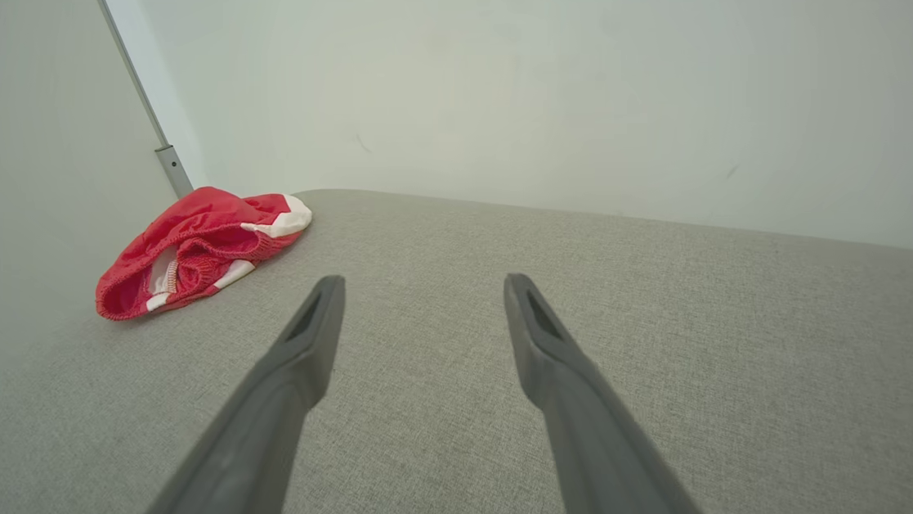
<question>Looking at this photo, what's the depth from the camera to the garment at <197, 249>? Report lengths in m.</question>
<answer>0.368</answer>
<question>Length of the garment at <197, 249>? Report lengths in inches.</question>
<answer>9.0</answer>
